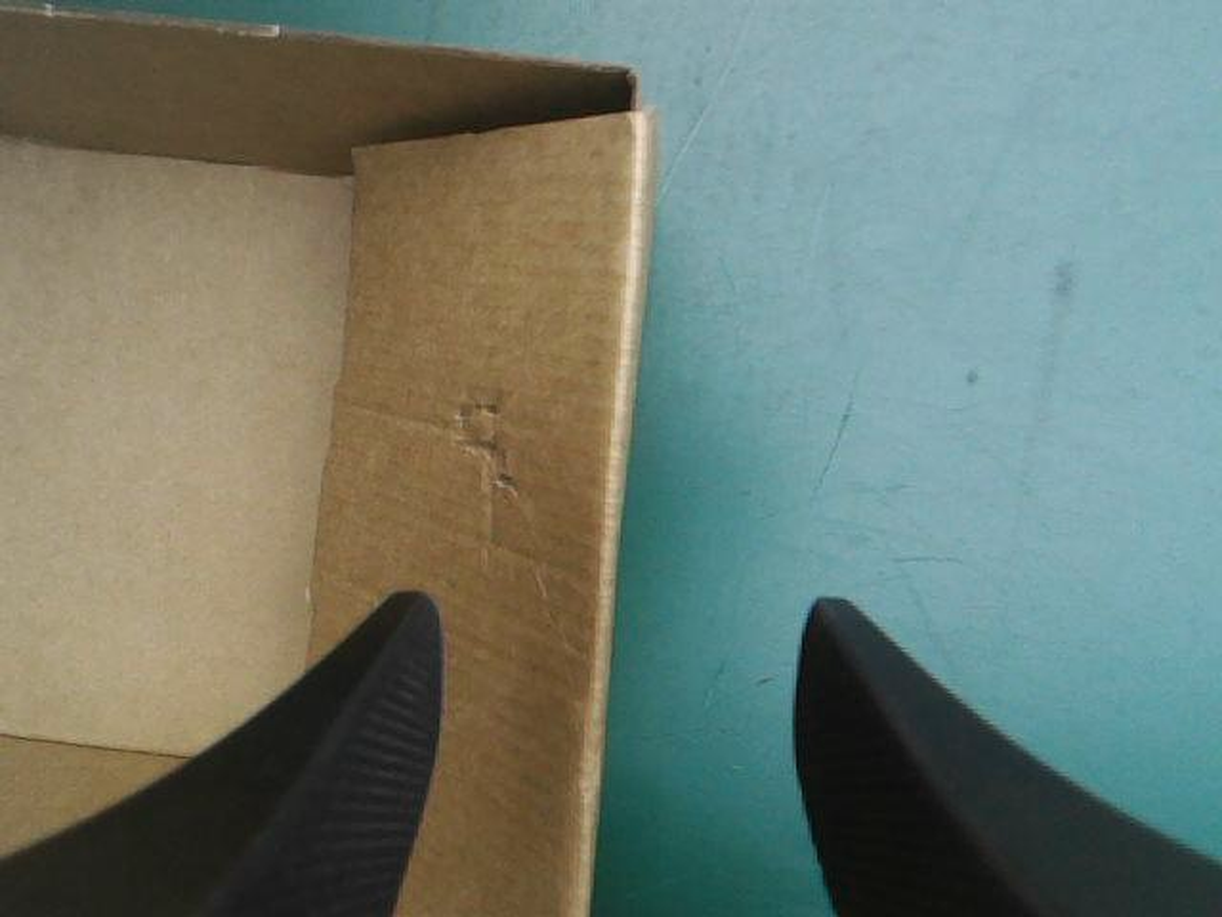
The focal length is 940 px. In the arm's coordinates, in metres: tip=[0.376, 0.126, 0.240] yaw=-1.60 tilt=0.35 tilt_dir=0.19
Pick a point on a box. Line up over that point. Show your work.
Box: at (325, 276)
Where the gripper would land: (653, 515)
Gap right in the image ~ -0.095 m
Gap up in the image ~ 0.067 m
Image right, in the arm's axes = (cos(yaw), sin(yaw)) = (cos(-1.60), sin(-1.60)) = (-0.029, -1.000)
Image up, in the arm's axes = (-sin(yaw), cos(yaw)) = (1.000, -0.029)
Move = gap right * image right + gap up * image up = -0.095 * (-0.029, -1.000) + 0.067 * (1.000, -0.029) = (0.070, 0.093) m
New position = tip + move = (0.376, 0.126) + (0.070, 0.093) = (0.446, 0.219) m
Length of the move = sqrt(0.070**2 + 0.093**2) = 0.116 m
Lined up before moving (within 0.02 m)? 0.116 >= 0.02, so no
